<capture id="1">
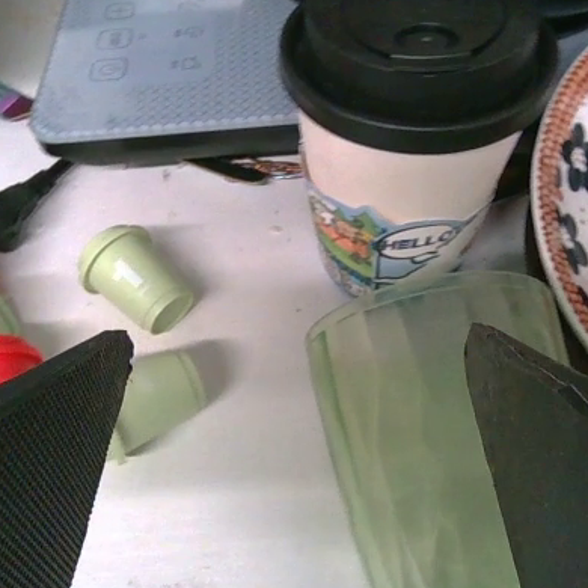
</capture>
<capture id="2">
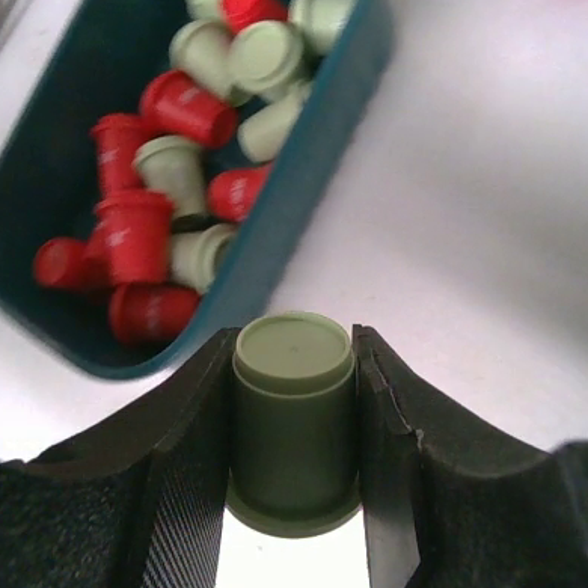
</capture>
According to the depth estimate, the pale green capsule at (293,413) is 12 centimeters from the camera.
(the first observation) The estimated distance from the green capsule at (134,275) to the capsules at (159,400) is 6 centimeters.
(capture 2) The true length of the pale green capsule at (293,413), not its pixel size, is 5 centimeters.
